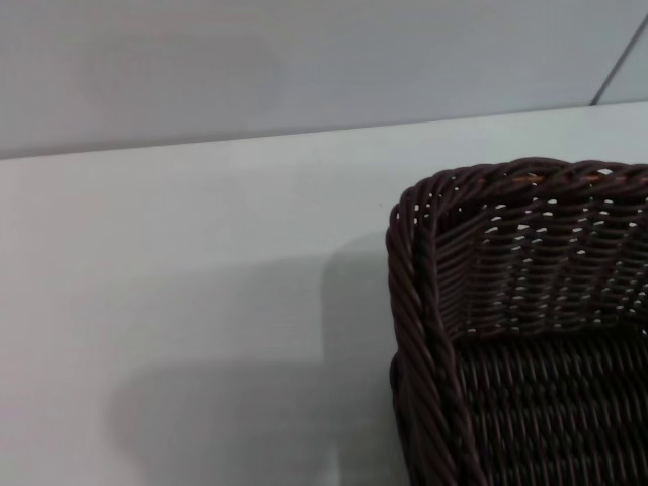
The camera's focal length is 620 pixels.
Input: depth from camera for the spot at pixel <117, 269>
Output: ~0.392m
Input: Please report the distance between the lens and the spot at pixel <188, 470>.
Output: ~0.330m
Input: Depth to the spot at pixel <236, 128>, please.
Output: ~0.449m
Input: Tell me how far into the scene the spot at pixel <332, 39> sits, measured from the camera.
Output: ~0.396m
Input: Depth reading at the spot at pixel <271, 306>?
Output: ~0.386m
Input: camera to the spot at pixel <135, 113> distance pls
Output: ~0.419m
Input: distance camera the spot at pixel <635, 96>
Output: ~0.493m
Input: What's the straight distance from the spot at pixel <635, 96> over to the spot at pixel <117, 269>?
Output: ~0.413m
